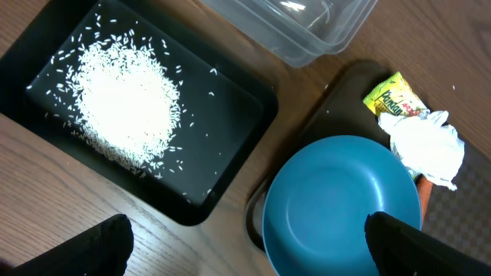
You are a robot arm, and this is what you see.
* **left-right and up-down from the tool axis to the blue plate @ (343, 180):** right by 13.2 centimetres; down by 12.9 centimetres
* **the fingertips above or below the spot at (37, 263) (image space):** above
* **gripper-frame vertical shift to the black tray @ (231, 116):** down by 4.4 centimetres
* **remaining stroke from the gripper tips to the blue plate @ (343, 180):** 21.0 centimetres
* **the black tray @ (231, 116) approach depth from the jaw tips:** 23.4 centimetres
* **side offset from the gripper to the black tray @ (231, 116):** left by 2.1 centimetres
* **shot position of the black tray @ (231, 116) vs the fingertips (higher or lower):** higher
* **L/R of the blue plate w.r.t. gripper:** right
